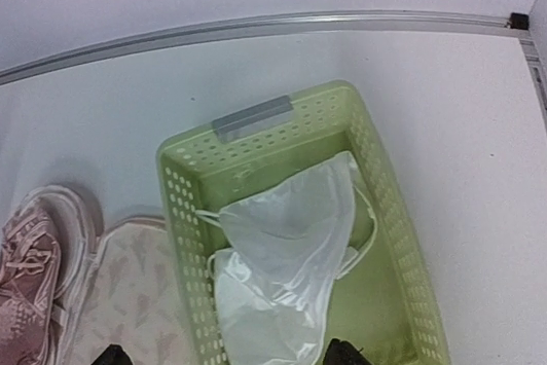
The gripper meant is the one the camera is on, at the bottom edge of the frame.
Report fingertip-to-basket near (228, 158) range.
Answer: 12.2 inches
